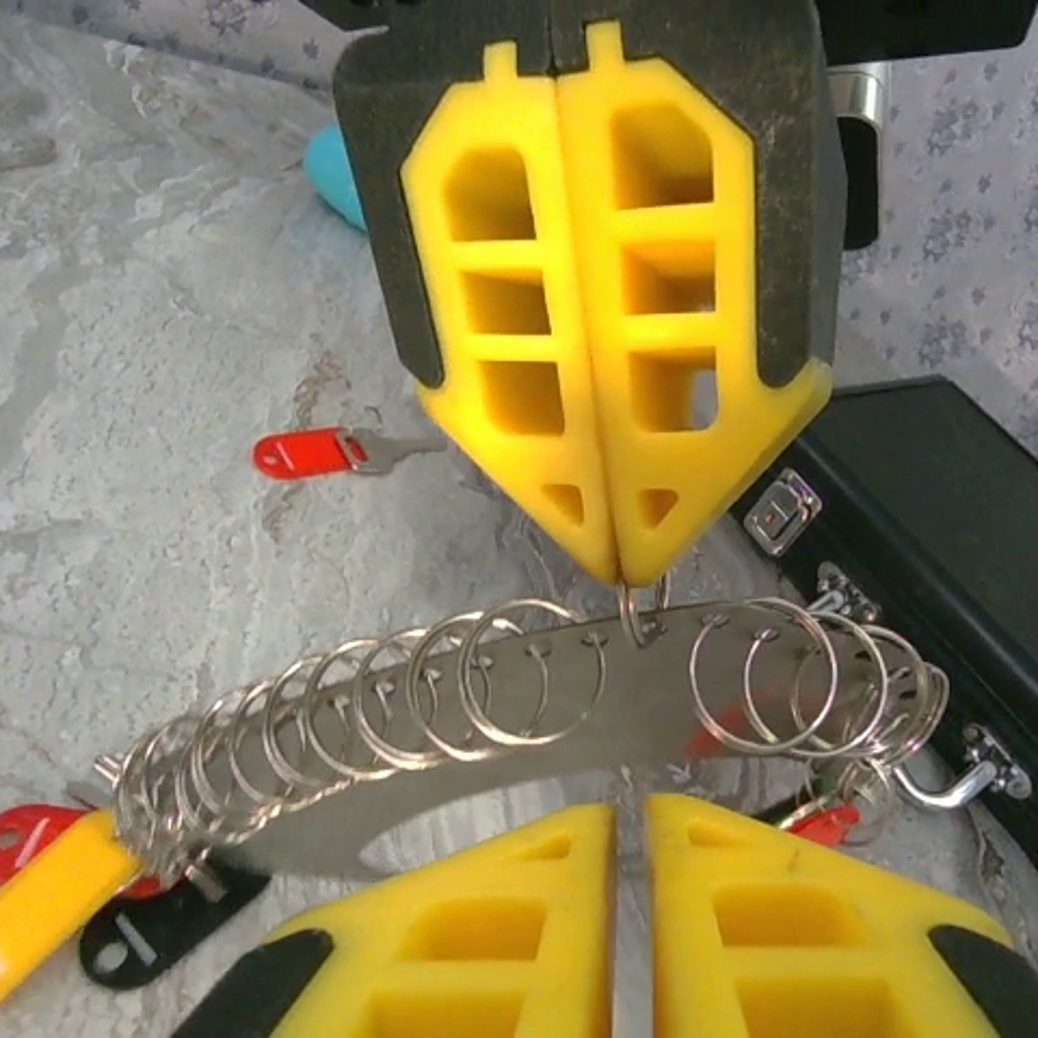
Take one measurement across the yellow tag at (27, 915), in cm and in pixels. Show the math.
True size ≈ 1.9 cm
Opposite edges: (0, 886), (58, 948)
Apparent size = √((58 - 0)² + (948 - 886)²) = 85 px
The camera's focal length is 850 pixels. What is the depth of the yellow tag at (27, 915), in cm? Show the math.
Distance from the camera = focal length · true size / apparent size = 850 · 1.9 / 85 = 19.0 cm
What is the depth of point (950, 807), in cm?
34.5
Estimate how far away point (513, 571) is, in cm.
35.1
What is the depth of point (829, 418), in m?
0.43
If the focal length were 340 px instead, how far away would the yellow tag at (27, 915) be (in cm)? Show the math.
Distance from the camera = focal length · true size / apparent size = 340 · 1.9 / 85 = 7.6 cm
